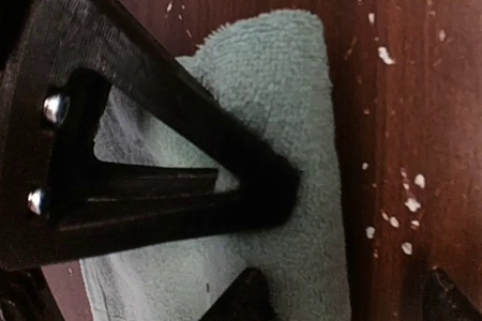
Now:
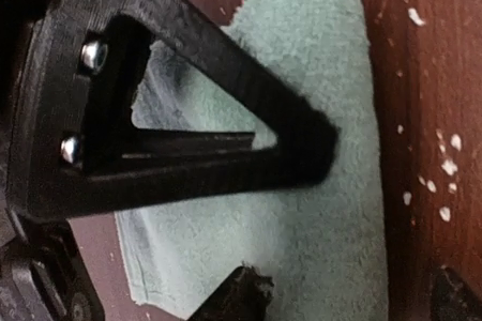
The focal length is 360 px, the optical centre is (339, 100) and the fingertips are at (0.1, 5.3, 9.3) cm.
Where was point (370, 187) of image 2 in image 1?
[331, 226]
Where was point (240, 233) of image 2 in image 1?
[204, 265]
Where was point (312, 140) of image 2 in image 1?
[274, 185]
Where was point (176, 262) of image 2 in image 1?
[140, 290]
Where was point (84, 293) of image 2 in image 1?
out of view
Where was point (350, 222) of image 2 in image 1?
[313, 261]
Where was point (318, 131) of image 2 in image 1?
[281, 175]
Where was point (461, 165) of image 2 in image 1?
[423, 202]
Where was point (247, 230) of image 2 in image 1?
[212, 262]
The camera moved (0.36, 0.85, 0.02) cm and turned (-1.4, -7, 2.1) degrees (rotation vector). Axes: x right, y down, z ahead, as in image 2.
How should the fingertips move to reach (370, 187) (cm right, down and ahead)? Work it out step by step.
Match in image 1: (331, 226)
Lens distortion: too large to triangulate
Estimated depth: about 9.9 cm
Right of the camera = (x - centre x) * depth / focal length = (370 - 339) * 9.9 / 360 = 0.9 cm
Down from the camera = (y - centre y) * depth / focal length = (187 - 100) * 9.9 / 360 = 2.4 cm
From the fingertips = (right, down, depth) - fingertips = (0.9, 2.4, 9.9) - (0.1, 5.3, 9.3) = (0.8, -2.9, 0.6) cm
Would the fingertips close on that exact spot? no
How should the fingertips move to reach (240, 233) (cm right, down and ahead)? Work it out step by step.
Match in image 1: (204, 265)
Lens distortion: too large to triangulate
Estimated depth: about 11.8 cm
Right of the camera: about -3.5 cm
Down from the camera: about 4.7 cm
From the fingertips = (right, down, depth) - fingertips = (-3.5, 4.7, 11.8) - (0.1, 5.3, 9.3) = (-3.6, -0.6, 2.5) cm
Would the fingertips close on that exact spot? no
